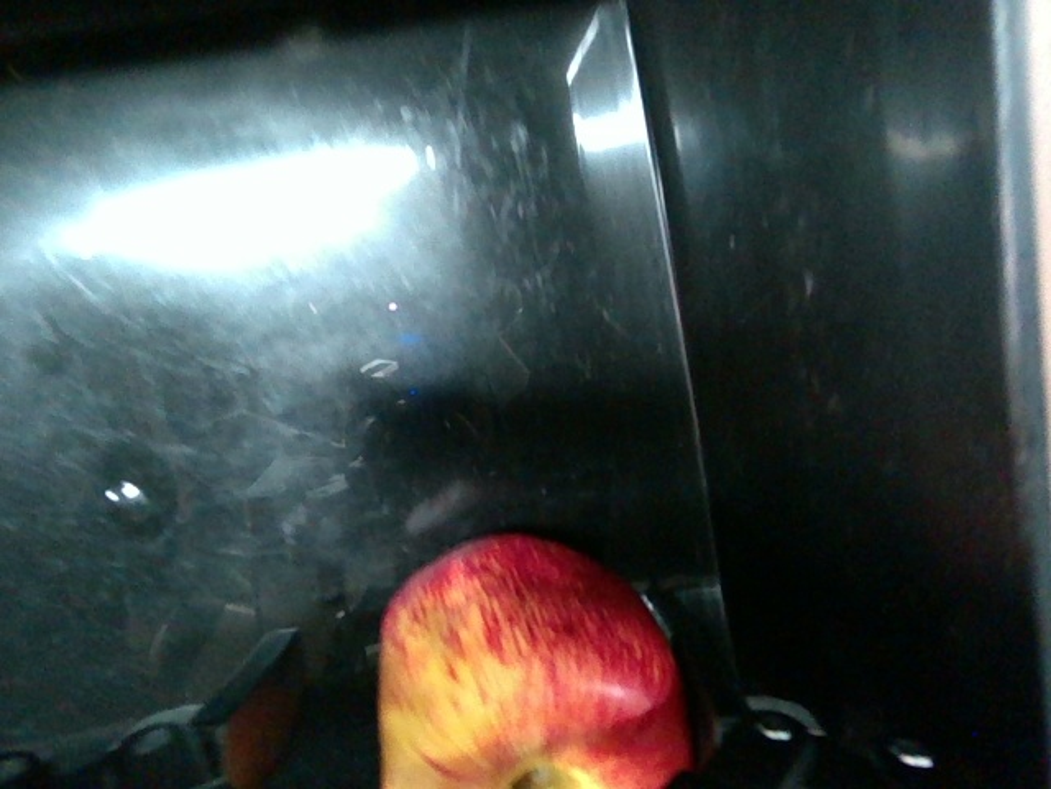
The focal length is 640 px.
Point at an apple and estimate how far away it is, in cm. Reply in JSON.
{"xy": [531, 673], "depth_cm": 10.8}
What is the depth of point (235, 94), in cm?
15.2
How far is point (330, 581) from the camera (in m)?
0.17
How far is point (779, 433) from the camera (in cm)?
14.3
